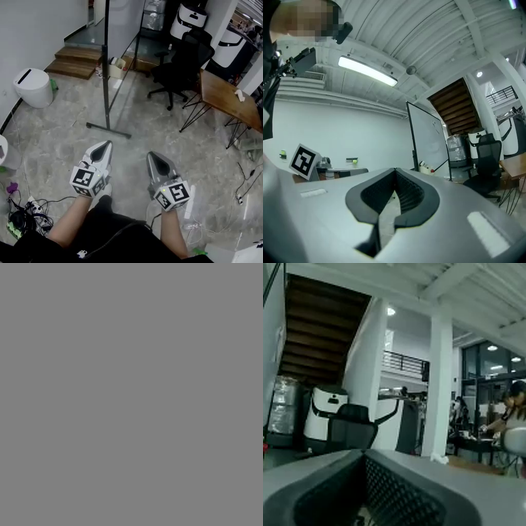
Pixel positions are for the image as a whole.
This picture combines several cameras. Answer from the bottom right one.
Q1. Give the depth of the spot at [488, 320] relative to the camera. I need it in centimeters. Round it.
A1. 311 cm.

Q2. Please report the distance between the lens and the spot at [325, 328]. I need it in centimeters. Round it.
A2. 281 cm.

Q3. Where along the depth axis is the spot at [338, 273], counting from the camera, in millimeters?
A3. 1797 mm.

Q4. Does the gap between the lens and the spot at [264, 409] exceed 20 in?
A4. Yep.

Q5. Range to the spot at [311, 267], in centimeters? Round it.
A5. 165 cm.

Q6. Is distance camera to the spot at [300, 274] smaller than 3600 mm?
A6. Yep.

